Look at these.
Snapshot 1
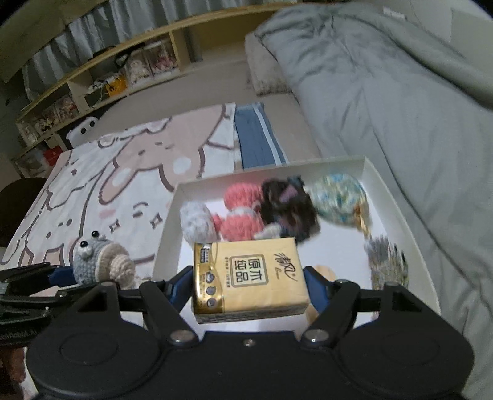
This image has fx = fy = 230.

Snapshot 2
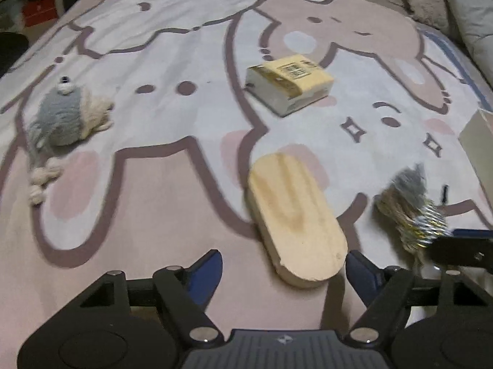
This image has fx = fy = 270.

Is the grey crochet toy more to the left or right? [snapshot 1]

left

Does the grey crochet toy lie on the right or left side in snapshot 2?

left

